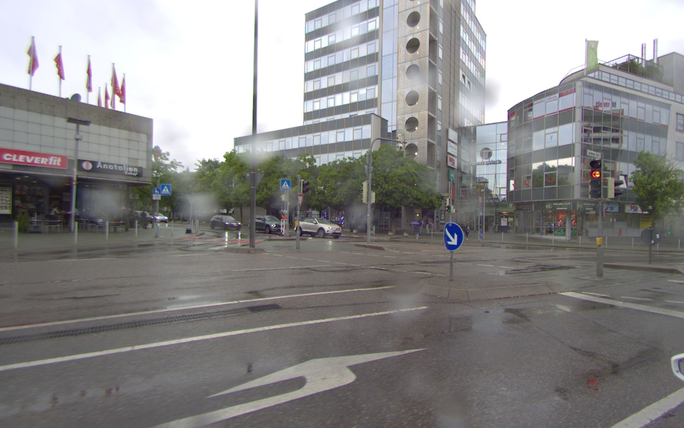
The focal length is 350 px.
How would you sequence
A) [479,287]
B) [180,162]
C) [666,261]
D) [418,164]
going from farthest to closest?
[418,164] → [180,162] → [666,261] → [479,287]

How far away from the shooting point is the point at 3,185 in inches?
815

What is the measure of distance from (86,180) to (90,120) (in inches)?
148

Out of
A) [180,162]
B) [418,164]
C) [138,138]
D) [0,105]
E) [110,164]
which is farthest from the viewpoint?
[418,164]

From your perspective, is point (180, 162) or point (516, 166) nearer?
point (180, 162)

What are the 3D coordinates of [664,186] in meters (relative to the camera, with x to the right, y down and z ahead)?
(32.18, -2.58, 35.16)

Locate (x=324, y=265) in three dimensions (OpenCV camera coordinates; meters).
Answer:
(-0.50, 1.46, 10.41)

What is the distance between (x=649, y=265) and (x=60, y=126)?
30.1m

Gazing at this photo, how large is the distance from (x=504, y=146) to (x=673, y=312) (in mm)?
52181

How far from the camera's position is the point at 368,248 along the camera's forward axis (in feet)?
51.8

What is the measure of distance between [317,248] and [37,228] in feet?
50.0

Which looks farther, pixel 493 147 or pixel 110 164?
pixel 493 147

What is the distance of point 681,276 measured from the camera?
996cm

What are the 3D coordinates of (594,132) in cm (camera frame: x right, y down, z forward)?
(715, -219, 997)

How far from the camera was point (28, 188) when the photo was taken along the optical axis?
84.4 ft

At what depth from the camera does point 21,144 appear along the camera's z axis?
20564mm

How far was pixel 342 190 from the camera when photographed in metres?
42.7

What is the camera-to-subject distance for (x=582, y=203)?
124 ft

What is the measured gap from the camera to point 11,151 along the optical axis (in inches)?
793

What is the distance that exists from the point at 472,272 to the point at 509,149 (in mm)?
43622

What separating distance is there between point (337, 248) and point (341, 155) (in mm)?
35044

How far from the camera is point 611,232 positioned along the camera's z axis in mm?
42742

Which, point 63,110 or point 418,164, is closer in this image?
point 63,110
